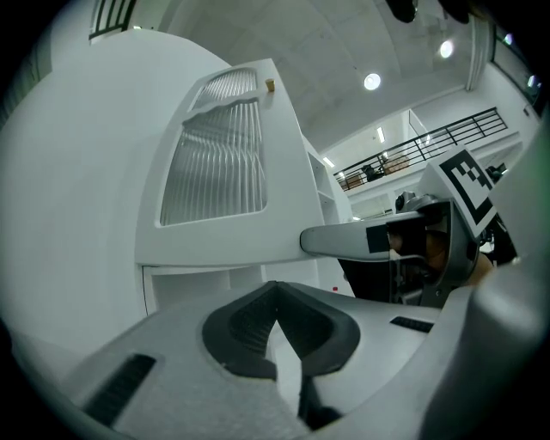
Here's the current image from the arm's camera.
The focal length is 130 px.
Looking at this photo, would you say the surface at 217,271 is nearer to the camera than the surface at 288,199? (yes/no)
No.
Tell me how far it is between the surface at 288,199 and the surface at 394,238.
Roughly 10.9 cm.
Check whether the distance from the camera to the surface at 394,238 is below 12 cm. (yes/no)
Yes.
